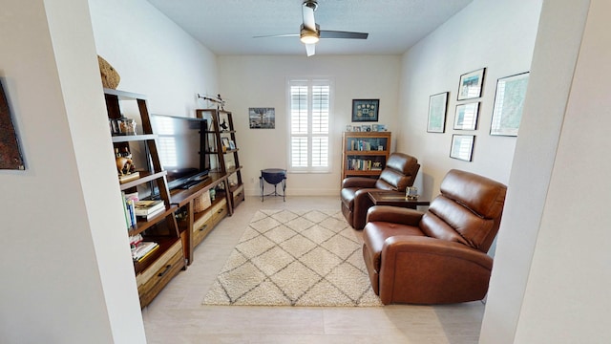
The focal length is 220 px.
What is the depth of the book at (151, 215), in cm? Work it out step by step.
Opposite edges: (136, 217), (165, 210)
Actual size ≈ 24.4 cm
Apparent size = √((165 − 136)² + (217 − 210)²) = 30 px
Distance = focal length × actual size / apparent size = 220 × 24.4 / 30 = 178.9 cm
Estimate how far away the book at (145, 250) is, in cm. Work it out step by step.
Opposite edges: (134, 260), (157, 243)
Actual size ≈ 23.8 cm
Apparent size = √((157 − 134)² + (260 − 243)²) = 29 px
Distance = focal length × actual size / apparent size = 220 × 23.8 / 29 = 180.6 cm
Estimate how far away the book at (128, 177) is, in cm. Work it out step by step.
Opposite edges: (119, 180), (139, 173)
Actual size ≈ 16.5 cm
Apparent size = √((139 − 119)² + (180 − 173)²) = 21 px
Distance = focal length × actual size / apparent size = 220 × 16.5 / 21 = 172.9 cm
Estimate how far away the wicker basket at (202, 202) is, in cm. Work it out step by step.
Opposite edges: (208, 190), (194, 212)
Actual size ≈ 34.1 cm
Apparent size = √((208 − 194)² + (212 − 190)²) = 26 px
Distance = focal length × actual size / apparent size = 220 × 34.1 / 26 = 288.5 cm
